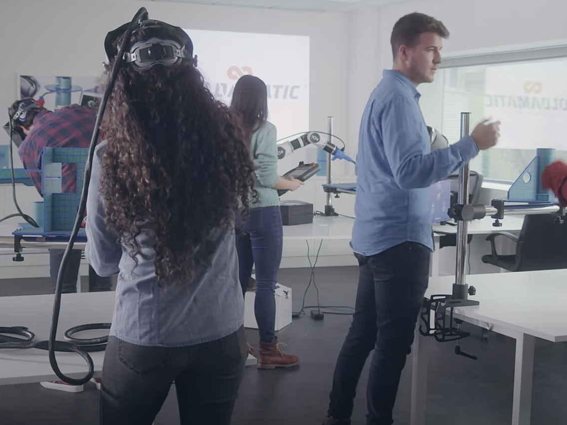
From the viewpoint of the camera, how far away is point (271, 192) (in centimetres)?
356

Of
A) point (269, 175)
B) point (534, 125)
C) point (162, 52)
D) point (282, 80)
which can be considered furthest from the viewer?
point (282, 80)

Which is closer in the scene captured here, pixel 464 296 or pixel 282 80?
pixel 464 296

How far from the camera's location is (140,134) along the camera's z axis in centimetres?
134

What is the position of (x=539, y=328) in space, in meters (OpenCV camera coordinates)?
(0.71, 0.32, 2.12)

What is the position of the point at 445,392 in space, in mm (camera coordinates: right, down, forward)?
(751, 837, 3530)

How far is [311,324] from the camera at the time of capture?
482cm

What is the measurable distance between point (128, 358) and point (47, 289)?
15.2 ft

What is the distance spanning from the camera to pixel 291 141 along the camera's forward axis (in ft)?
16.7

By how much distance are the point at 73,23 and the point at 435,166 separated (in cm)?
554

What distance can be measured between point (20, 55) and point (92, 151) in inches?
234

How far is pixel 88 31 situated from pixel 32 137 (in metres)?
4.57

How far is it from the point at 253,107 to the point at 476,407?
1.65 m

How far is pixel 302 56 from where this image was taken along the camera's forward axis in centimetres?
776

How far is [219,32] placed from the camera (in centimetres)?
742

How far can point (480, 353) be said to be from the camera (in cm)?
421

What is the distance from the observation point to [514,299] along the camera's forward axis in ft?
8.27

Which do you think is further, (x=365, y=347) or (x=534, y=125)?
(x=534, y=125)

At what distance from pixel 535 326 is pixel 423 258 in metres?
0.40

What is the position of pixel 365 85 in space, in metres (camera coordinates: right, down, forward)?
(0.83, -1.29, 7.69)

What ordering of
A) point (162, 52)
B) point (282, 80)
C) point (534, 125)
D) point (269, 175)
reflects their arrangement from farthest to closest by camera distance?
point (282, 80), point (534, 125), point (269, 175), point (162, 52)

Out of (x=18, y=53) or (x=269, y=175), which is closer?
(x=269, y=175)

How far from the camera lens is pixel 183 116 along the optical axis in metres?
1.37
